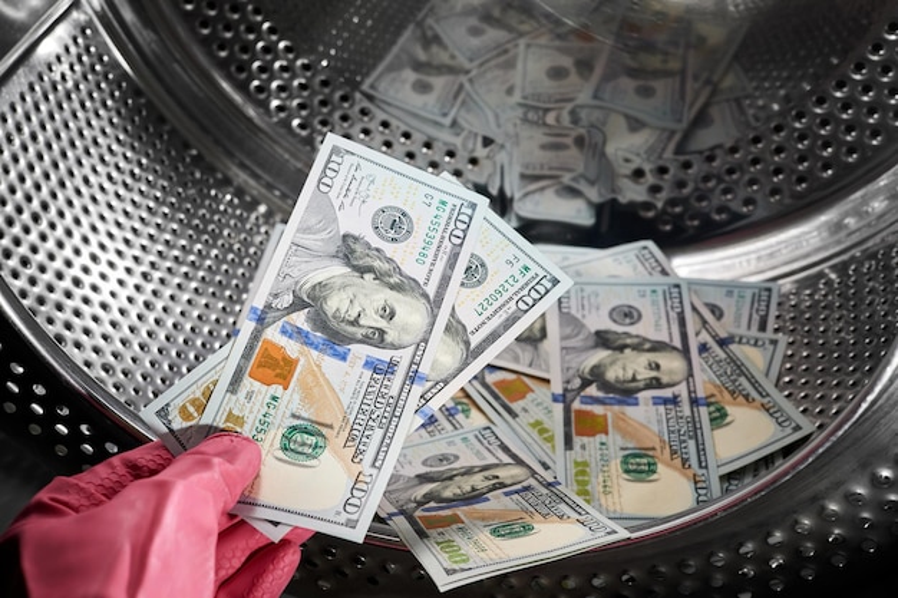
The actual length of the hundred dollar bill @ (344,336) is close to 15 centimeters.
Measured across, the hundred dollar bill @ (344,336) comes to 7 centimeters.
